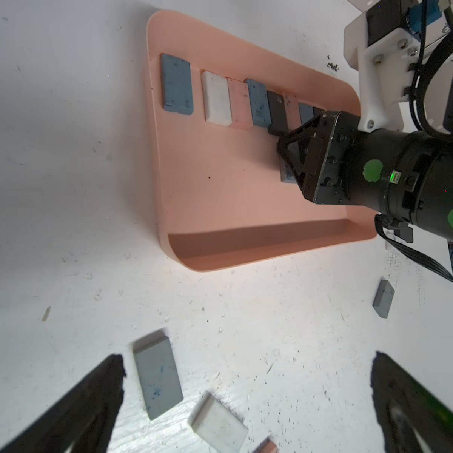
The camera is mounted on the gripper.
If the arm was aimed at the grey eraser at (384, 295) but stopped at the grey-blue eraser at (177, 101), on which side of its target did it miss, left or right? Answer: Left
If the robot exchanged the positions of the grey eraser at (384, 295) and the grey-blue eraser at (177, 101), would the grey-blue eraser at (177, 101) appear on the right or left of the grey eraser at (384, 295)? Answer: Right
